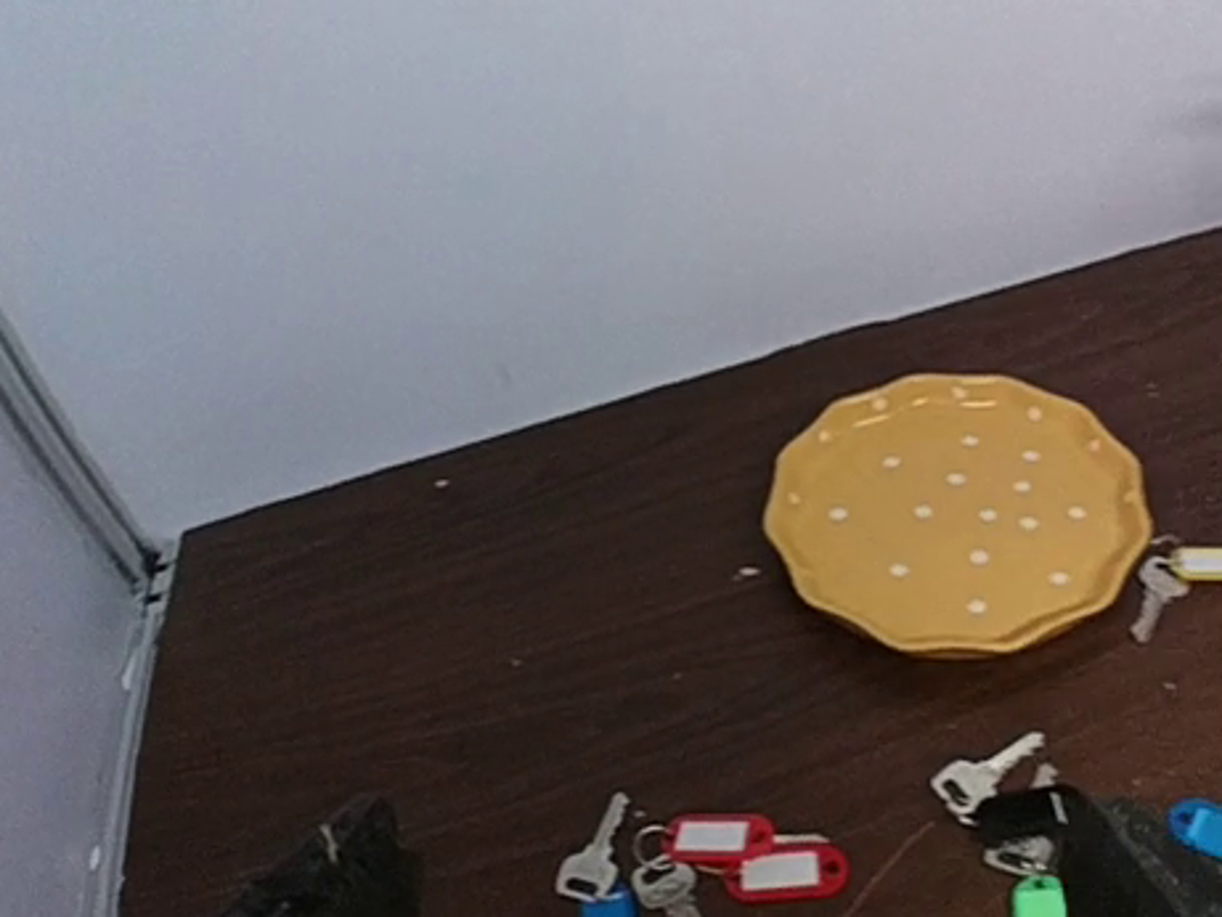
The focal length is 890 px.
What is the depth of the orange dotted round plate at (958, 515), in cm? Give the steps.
Real size ≈ 19.4 cm
Edges: (767, 514), (1149, 514)
Apparent size = 1149 - 767 = 382 px
Distance from the camera = focal length × real size / apparent size = 890 × 19.4 / 382 = 45.2 cm
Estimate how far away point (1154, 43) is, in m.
0.550
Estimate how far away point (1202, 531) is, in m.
0.419
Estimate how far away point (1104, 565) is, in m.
0.401
